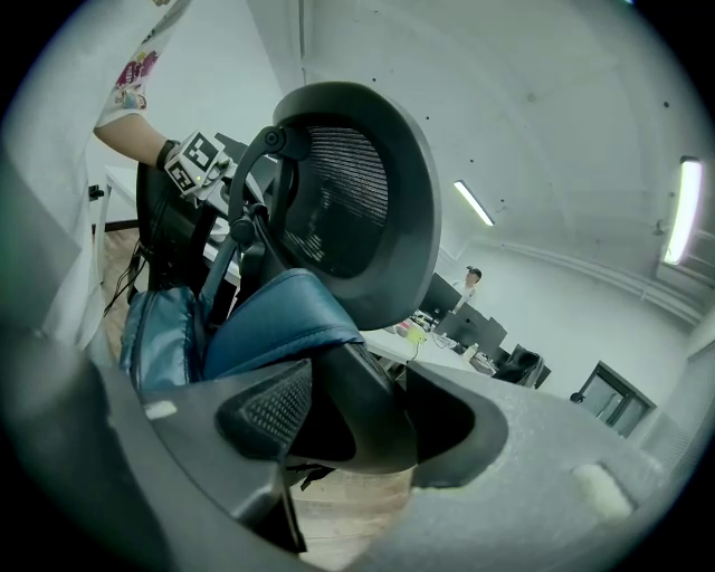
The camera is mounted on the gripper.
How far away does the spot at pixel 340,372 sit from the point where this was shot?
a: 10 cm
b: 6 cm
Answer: a: 10 cm
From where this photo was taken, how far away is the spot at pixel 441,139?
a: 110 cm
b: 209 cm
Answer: b: 209 cm
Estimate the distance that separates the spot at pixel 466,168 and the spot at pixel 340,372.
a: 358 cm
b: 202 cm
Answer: a: 358 cm
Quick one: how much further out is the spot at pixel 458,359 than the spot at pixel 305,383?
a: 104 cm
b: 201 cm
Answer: a: 104 cm
